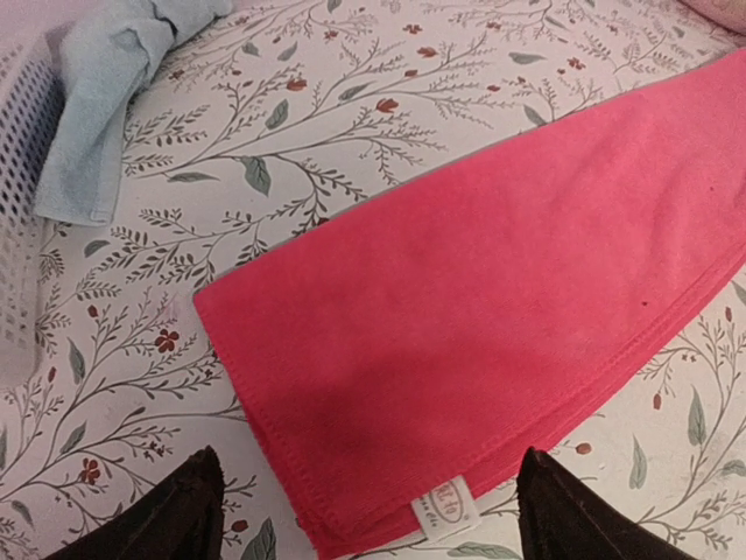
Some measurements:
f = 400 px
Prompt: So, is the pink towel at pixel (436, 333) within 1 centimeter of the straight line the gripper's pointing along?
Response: No.

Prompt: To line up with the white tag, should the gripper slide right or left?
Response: Right.

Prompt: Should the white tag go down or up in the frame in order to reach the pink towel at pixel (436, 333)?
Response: Up.

